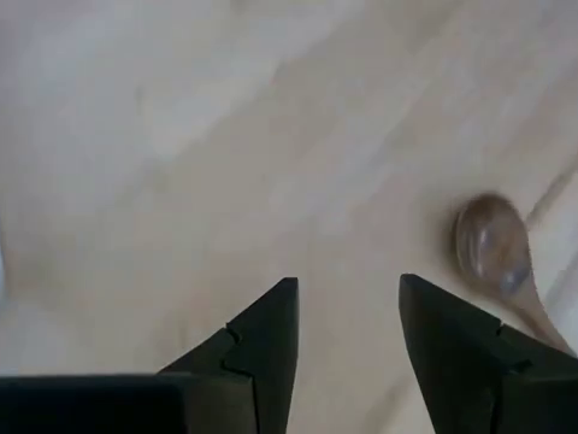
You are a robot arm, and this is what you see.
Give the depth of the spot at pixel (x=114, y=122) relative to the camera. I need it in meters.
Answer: 0.222 m
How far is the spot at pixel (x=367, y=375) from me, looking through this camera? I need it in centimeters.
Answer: 23.1 cm
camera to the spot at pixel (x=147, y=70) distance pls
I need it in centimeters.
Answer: 23.0 cm
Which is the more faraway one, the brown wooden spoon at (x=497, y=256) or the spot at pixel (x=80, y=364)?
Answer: the brown wooden spoon at (x=497, y=256)
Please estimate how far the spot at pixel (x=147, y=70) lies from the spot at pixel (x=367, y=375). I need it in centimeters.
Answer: 22.1 cm
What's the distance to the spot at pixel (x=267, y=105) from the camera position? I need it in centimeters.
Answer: 24.3 cm
